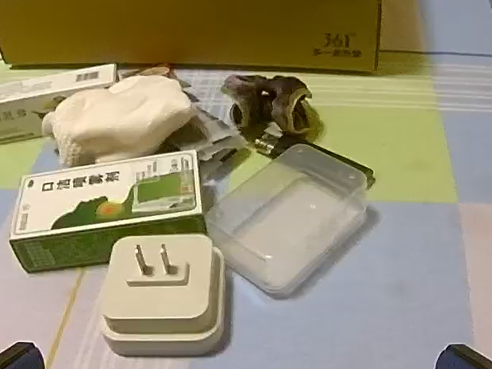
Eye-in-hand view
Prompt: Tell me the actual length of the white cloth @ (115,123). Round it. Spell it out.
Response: Four inches.

